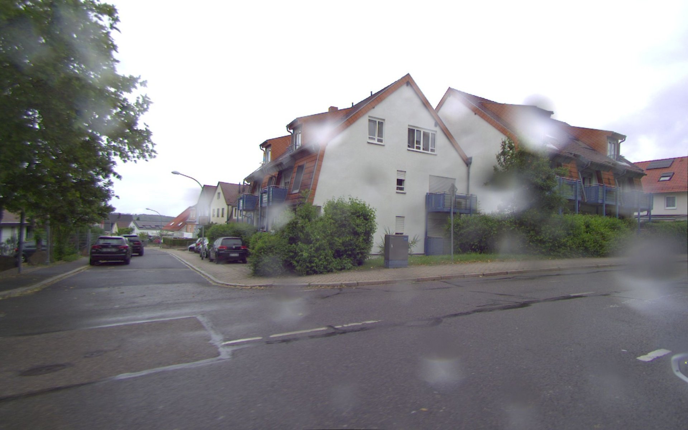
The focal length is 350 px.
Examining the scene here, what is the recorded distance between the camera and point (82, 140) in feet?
26.2

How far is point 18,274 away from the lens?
11.4 metres

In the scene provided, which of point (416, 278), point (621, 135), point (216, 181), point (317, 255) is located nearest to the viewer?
point (416, 278)

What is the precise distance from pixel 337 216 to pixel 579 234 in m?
13.1

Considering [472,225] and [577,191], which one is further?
[577,191]

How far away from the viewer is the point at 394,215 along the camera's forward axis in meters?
22.1

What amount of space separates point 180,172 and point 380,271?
1826cm

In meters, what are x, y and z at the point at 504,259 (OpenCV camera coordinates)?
(6.40, 1.65, 14.30)

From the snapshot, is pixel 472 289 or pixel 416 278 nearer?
pixel 472 289

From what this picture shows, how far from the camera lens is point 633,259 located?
15.7m

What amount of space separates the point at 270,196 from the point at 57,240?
1227 cm

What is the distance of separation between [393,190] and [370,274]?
1238cm

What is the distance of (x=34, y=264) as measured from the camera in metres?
15.1

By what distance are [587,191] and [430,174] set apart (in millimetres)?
10551

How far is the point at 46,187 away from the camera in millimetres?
12479

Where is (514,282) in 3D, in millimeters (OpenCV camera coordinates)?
(4478, 1651, 9388)

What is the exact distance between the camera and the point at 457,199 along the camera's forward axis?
22460 millimetres

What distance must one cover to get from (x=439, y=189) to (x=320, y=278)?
1605 centimetres

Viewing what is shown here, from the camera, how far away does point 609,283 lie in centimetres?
916

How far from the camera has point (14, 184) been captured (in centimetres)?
1198

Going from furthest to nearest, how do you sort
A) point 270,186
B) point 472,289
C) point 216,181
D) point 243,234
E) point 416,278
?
point 216,181 → point 243,234 → point 270,186 → point 416,278 → point 472,289

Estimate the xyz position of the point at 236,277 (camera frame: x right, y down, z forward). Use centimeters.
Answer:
(-365, 190, 1167)

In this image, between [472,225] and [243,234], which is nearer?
[472,225]
